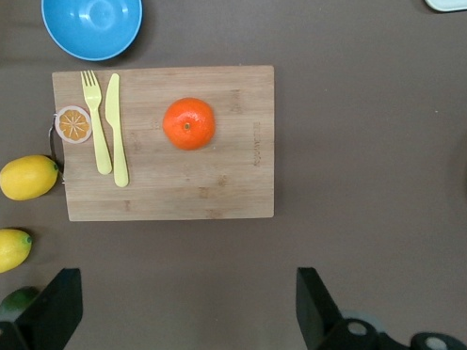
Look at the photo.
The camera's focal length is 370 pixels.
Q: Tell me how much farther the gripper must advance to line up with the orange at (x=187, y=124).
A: The orange at (x=187, y=124): 33.7 centimeters.
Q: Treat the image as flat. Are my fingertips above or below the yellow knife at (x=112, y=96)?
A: In the image, the fingertips are below the yellow knife at (x=112, y=96).
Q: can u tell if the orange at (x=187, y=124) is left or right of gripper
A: That's left.
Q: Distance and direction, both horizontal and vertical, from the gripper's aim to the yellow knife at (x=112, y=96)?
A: Translate 13.9 centimeters left and 9.0 centimeters up.
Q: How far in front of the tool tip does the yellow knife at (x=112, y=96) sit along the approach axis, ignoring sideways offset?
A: Around 38.6 centimeters forward.
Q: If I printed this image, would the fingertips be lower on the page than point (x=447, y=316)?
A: No.
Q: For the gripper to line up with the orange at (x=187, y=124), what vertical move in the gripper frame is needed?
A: Target offset 5.1 centimeters up.
